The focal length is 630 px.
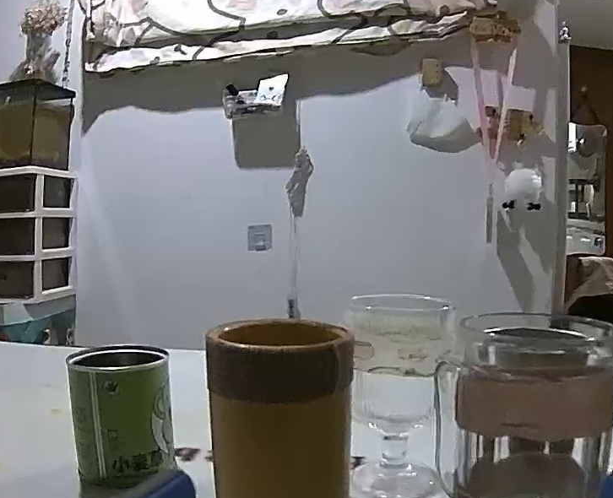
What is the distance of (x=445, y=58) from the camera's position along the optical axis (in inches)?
51.38

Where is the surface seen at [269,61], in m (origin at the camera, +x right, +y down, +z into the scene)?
(-0.090, -0.419, 1.362)

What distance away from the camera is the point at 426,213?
1335 millimetres

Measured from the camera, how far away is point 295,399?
0.872 feet

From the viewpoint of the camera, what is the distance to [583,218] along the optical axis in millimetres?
3197

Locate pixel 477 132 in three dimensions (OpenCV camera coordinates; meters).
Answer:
(0.361, -0.257, 1.304)

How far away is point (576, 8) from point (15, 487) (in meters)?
2.933

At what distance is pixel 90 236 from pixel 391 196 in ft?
2.332

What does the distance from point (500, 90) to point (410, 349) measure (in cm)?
107.1

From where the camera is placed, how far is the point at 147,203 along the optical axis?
1.423 metres

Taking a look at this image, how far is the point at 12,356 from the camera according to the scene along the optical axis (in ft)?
2.488

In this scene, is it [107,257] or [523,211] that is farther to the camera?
[107,257]

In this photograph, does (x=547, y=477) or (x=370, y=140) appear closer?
(x=547, y=477)

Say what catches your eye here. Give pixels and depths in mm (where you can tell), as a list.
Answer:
- stemmed glass (394,400)
- bamboo cup (278,451): 267 mm
- green tin (122,414): 382 mm
- banded glass (528,458)

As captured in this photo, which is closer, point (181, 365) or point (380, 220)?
point (181, 365)

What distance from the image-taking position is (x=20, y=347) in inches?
31.98

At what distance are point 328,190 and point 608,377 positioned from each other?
114.4 centimetres

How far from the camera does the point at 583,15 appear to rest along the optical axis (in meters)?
2.683
